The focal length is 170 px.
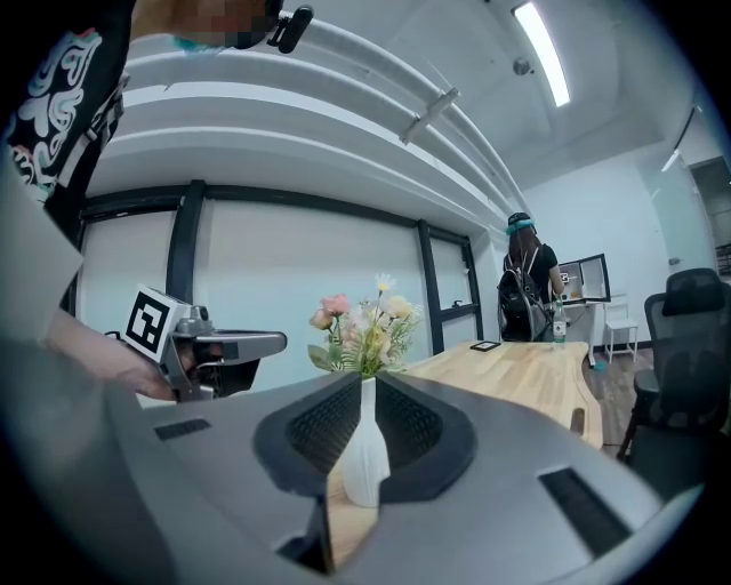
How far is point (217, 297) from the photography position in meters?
0.73

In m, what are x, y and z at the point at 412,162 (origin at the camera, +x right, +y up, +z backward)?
(0.339, 0.910, -1.080)

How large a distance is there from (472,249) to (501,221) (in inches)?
31.14

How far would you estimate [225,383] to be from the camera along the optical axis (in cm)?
18.3

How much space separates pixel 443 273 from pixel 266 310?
5.372 ft

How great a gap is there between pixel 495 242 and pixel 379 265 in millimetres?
1743

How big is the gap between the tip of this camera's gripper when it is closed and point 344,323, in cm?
12.6

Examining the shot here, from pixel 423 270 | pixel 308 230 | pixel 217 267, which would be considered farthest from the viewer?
pixel 423 270

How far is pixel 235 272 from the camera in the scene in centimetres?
79.6

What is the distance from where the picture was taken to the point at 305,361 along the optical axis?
91.4cm

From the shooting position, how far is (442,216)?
1450 millimetres

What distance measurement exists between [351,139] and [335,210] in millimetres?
473

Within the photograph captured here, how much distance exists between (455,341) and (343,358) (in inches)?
71.73

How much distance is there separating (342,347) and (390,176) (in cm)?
113.2

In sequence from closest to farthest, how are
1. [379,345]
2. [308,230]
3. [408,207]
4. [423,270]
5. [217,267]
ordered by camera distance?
1. [379,345]
2. [217,267]
3. [308,230]
4. [408,207]
5. [423,270]

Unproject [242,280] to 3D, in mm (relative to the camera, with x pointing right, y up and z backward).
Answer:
(-666, 34, -810)

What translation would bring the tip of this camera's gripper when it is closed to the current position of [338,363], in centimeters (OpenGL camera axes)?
(-2.9, -4.7, -10.4)

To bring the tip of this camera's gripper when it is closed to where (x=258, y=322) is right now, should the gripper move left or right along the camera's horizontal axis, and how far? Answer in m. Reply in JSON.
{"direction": "left", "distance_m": 0.570}

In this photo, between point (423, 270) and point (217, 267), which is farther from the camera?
point (423, 270)

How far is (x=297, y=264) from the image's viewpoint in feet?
3.22

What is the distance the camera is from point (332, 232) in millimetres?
1132

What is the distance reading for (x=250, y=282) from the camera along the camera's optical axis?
83.1 cm

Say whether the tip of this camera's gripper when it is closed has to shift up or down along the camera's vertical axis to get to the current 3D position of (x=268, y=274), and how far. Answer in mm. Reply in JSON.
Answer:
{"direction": "up", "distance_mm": 121}

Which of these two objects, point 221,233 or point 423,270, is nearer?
point 221,233

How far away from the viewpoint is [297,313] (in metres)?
0.94

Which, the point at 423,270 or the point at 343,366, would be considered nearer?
the point at 343,366

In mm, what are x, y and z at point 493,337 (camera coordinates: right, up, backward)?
(1560, -623, -1785)
